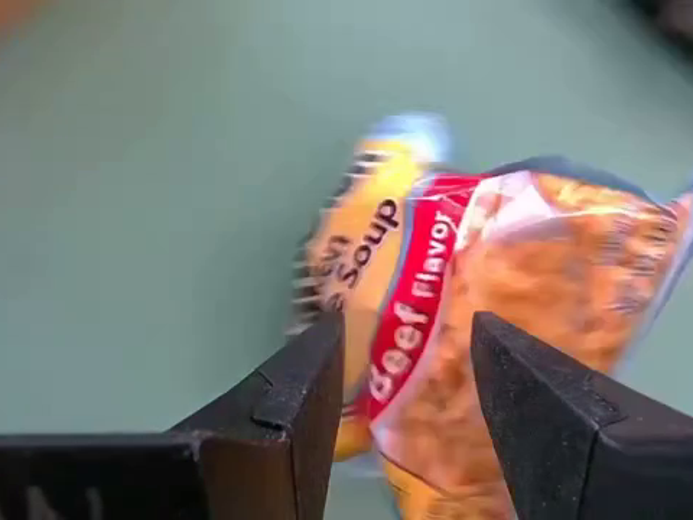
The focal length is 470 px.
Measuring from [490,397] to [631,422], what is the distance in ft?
0.118

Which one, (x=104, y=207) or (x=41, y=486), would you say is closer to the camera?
(x=41, y=486)

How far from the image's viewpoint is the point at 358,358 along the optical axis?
0.111 meters

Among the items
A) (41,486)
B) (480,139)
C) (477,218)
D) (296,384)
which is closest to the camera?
(41,486)

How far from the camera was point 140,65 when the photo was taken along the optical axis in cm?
18.4

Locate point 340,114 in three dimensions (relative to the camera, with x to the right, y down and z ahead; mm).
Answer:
(-2, -56, 183)

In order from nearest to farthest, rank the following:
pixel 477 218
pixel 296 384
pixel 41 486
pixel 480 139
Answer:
pixel 41 486
pixel 296 384
pixel 477 218
pixel 480 139

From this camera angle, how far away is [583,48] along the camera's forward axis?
0.600ft

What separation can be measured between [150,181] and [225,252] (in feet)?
0.128

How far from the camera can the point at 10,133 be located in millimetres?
184

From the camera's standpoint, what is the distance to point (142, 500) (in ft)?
0.118

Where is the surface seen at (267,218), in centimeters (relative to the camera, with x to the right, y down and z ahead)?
(-3.0, -1.6, 18.3)

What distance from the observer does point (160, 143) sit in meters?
0.184

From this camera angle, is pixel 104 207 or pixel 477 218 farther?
pixel 104 207

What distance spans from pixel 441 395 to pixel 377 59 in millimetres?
133

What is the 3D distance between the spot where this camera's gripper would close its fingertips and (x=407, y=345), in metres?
0.003

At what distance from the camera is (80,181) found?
0.603 ft

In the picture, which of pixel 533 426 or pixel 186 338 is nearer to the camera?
pixel 533 426

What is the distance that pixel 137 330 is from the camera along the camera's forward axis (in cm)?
18.3

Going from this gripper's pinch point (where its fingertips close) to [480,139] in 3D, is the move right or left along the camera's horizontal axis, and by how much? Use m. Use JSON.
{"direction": "right", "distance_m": 0.035}

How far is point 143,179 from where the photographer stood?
0.184 meters

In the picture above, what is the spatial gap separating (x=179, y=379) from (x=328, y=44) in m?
0.140

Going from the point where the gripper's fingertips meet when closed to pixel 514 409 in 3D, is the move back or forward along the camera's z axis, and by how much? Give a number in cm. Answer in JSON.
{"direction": "back", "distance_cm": 2.7}

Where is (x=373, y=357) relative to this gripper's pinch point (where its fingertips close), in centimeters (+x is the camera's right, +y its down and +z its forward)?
(-1.1, 0.4, 0.3)

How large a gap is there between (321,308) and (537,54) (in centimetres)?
14.0

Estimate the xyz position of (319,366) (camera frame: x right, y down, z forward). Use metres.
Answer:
(-0.004, 0.017, 0.077)

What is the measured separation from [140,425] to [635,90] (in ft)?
0.768
